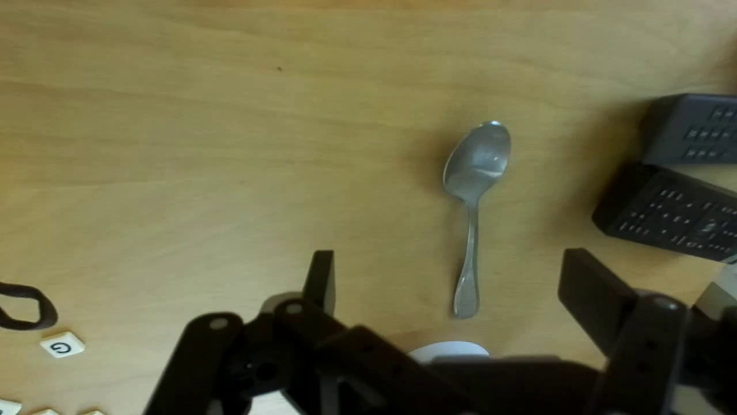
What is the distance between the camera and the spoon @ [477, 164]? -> The camera is 25.2 centimeters from the spoon @ [477, 164].
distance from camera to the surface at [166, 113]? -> Its depth is about 21.1 centimeters.
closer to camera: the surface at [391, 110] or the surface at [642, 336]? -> The surface at [642, 336] is the nearer one.
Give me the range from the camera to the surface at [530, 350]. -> The surface at [530, 350] sits about 42.2 centimeters away.
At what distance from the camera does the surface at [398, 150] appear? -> Depth: 25.3 centimeters.
